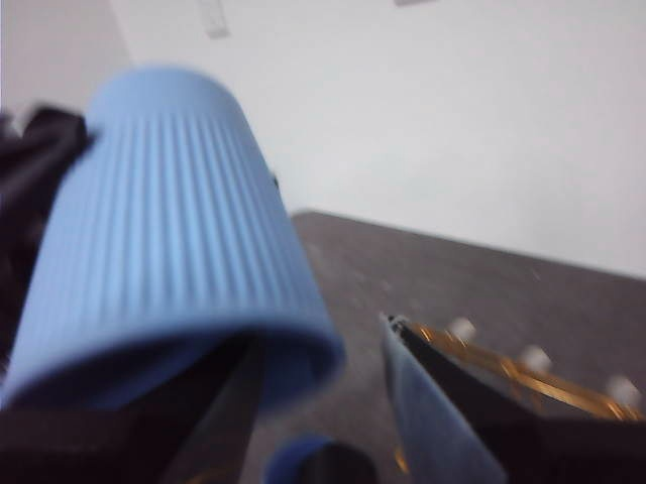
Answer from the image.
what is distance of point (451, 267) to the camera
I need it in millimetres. About 863mm from the camera.
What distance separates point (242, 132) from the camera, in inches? About 6.3in from the camera.
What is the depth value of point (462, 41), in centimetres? Depth: 74.3cm.
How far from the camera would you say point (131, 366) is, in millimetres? Maybe 121mm.
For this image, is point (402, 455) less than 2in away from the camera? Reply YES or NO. NO.
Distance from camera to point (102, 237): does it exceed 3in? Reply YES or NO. YES.
